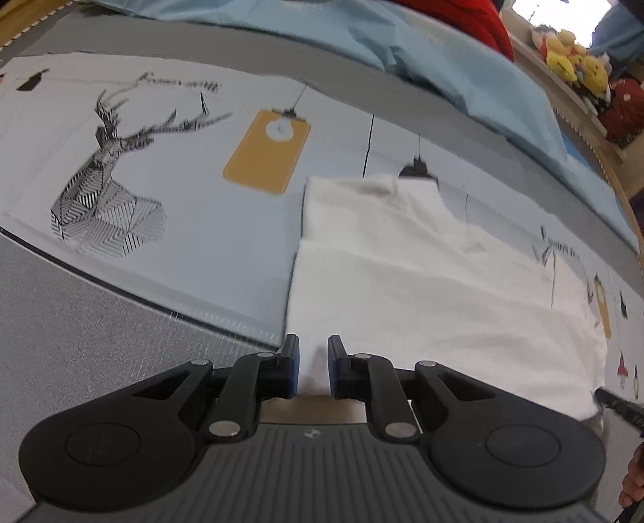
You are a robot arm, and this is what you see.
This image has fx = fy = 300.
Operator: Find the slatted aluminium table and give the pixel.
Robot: Not visible.
